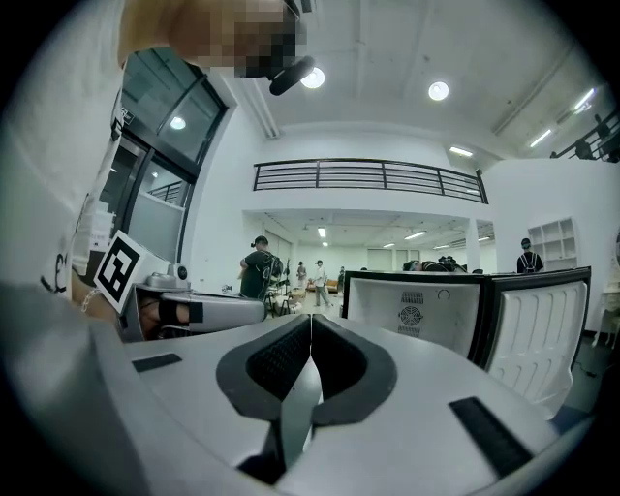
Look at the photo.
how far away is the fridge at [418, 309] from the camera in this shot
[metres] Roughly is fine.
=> 0.5
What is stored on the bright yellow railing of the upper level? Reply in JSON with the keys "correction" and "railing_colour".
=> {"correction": "The railing isn't yellow, and nothing is clearly stored on it.", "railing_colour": "black"}
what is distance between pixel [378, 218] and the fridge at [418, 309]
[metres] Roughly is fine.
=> 3.3
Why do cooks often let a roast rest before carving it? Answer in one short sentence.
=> Resting helps the meat hold on to its juices when it's cut.
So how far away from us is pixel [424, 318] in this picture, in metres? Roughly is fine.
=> 0.5
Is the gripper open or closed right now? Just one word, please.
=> Closed
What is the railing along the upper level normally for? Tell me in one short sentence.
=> It keeps people from falling off the edge of the raised floor.
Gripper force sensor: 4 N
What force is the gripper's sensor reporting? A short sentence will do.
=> The gripper's force sensor reads 4 N.
